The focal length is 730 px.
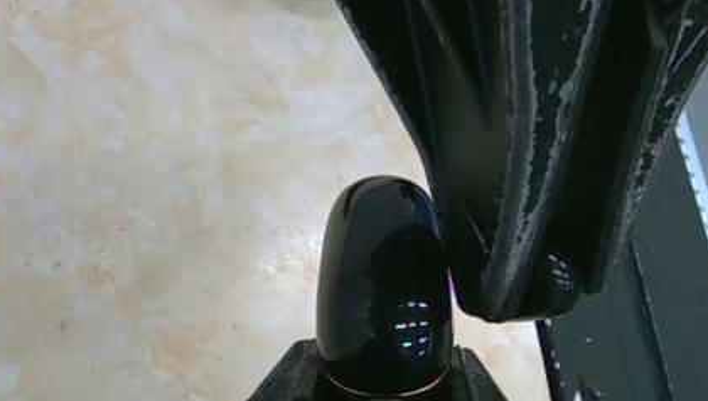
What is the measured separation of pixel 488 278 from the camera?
0.377 feet

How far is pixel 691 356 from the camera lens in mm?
377

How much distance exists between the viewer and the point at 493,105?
10.2 cm

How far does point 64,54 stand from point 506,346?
253mm

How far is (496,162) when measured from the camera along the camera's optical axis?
0.342 ft

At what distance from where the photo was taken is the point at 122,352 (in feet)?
0.998

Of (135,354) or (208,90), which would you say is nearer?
(135,354)

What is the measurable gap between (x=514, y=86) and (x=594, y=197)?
1.10 inches

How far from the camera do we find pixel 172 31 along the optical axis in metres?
0.373

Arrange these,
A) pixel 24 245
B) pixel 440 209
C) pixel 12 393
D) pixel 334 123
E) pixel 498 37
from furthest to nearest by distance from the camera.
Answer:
pixel 334 123, pixel 24 245, pixel 12 393, pixel 440 209, pixel 498 37

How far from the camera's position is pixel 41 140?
0.332 m

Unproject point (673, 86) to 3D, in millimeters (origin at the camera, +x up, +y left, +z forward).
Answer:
(15, -42, 96)

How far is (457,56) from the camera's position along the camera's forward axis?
0.104m

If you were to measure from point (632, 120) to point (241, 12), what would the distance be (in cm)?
31.8

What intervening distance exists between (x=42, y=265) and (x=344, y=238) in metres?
0.227

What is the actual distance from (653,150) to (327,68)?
300mm

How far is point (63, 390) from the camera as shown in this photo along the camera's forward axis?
0.292 m

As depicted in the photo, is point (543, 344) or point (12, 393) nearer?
point (12, 393)

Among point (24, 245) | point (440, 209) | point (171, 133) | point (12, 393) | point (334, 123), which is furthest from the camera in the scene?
point (334, 123)

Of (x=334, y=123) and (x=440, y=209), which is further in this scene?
(x=334, y=123)

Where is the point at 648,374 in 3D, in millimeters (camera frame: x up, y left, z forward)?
(-91, -154, 368)

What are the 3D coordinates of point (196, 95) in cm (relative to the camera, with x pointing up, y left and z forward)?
(5.0, 7.6, 36.3)

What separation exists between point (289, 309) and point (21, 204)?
12.4cm
